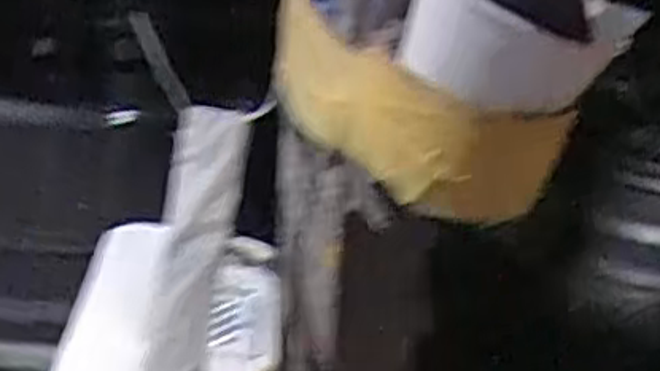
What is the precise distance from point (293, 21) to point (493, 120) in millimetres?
108

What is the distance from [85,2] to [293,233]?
0.698 feet

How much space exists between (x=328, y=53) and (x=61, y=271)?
1.134 feet

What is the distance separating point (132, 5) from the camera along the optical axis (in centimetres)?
57.5

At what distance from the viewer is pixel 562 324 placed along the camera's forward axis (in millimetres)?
1125

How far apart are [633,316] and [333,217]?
82.8cm

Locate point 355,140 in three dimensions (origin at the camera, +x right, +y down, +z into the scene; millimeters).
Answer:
(10, -18, 395)

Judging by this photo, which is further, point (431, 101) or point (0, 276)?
point (0, 276)

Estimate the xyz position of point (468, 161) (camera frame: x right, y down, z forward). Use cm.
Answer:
(5.2, -0.9, 36.4)

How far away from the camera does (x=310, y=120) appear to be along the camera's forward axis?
41.0 centimetres

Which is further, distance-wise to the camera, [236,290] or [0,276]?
[0,276]

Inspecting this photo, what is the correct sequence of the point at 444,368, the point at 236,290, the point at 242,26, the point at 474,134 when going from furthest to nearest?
the point at 444,368, the point at 242,26, the point at 236,290, the point at 474,134

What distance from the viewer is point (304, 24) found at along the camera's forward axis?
41.0 cm

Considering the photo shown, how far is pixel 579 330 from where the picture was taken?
1142 mm

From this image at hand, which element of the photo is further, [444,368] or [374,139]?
[444,368]

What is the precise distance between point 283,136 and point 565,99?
13.4 cm

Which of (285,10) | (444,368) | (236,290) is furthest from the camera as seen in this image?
(444,368)

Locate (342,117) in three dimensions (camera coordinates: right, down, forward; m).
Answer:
(0.005, -0.028, 0.396)

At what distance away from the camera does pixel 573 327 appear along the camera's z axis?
3.727 ft

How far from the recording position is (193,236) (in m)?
0.421

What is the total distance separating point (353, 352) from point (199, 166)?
0.403 ft

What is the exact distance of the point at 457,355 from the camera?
1.103m

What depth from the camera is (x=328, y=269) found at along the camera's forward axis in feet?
1.464
